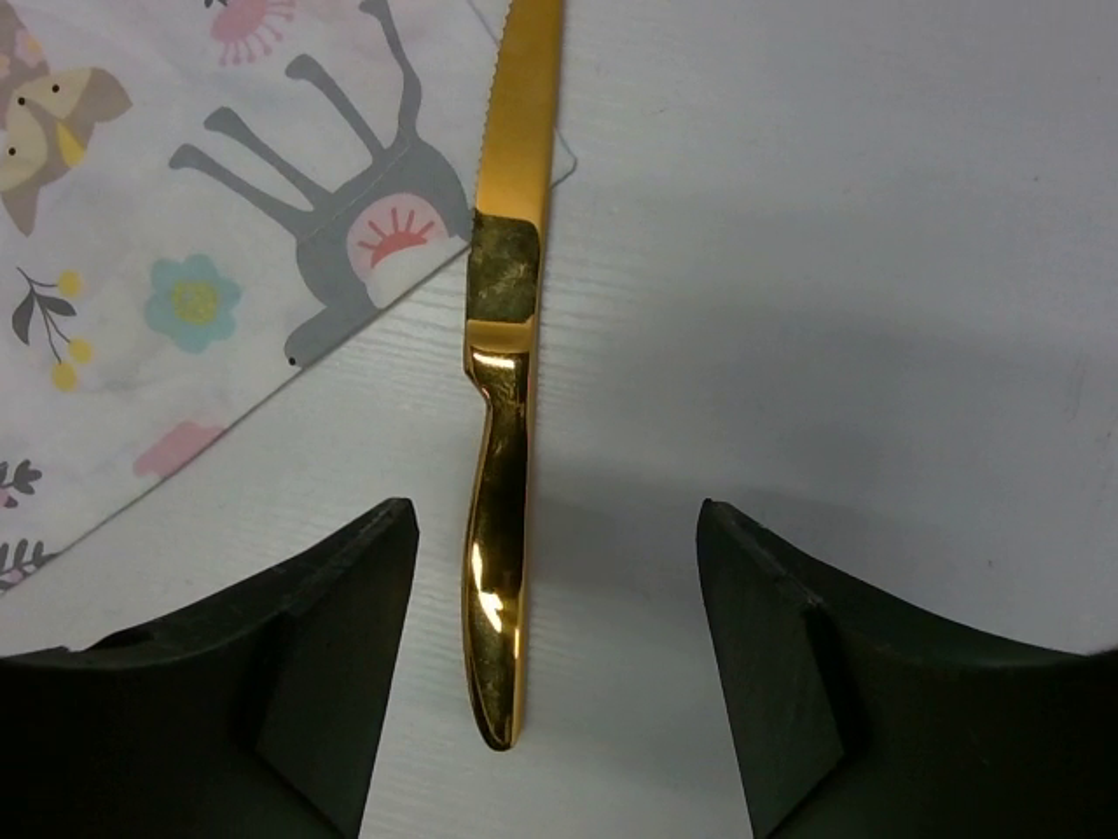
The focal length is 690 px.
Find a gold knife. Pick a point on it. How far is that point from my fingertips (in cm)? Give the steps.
Where the fingertips would meet: pixel (553, 513), depth ≈ 14.9 cm
Gold knife: pixel (514, 175), depth ≈ 17.5 cm
Forward = object depth - fingertip depth = 17.5 - 14.9 = 2.6 cm
Right of the fingertips ≈ -1.0 cm
Down from the fingertips ≈ -8.2 cm
Straight-line distance = √(forward² + right² + down²) = √(2.6² + (-1.0)² + (-8.2)²) = 8.7 cm
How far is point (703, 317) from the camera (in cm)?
17.6
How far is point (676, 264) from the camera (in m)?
0.18
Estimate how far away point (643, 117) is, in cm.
17.3
